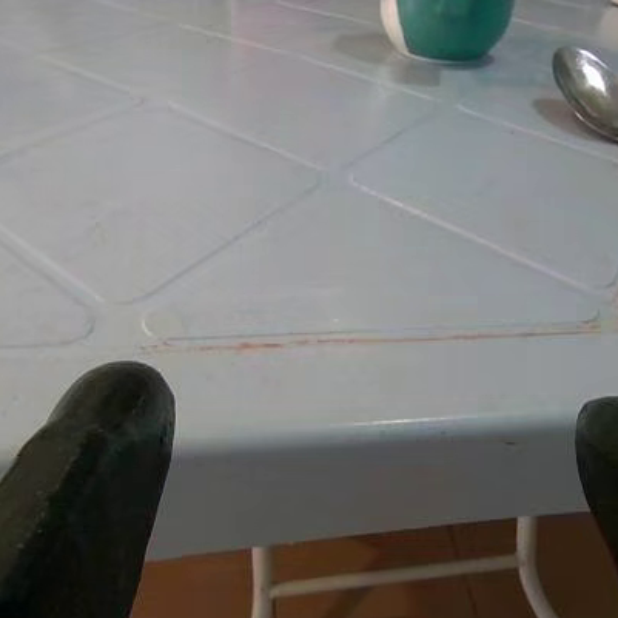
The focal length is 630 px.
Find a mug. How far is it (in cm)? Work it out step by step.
Location: (430, 30)
Endpoints: (387, 30), (503, 30)
Span in the image = 503 - 387 = 116 px
Actual span ≈ 6.6 cm
Depth = focal length · actual span / span in the image = 630 · 6.6 / 116 = 35.8 cm
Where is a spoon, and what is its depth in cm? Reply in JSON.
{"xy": [598, 96], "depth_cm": 29.4}
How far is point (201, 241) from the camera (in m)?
0.189
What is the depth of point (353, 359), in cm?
15.1
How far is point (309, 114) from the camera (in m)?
0.273
